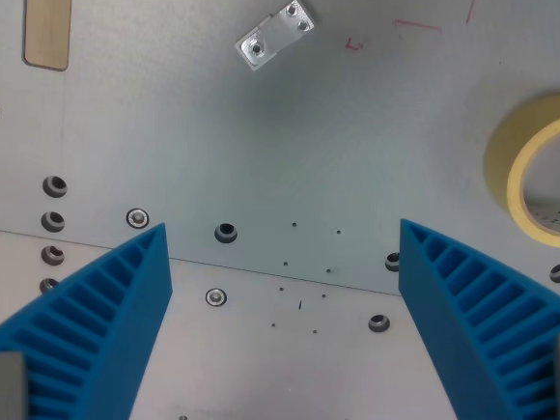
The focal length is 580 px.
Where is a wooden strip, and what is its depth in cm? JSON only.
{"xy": [48, 10], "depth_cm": 40.1}
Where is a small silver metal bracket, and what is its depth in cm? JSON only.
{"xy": [275, 34], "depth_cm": 38.6}
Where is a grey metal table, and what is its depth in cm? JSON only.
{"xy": [285, 130], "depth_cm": 43.6}
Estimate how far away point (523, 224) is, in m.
0.415
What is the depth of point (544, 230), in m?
0.416
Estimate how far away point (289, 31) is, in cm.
38.3
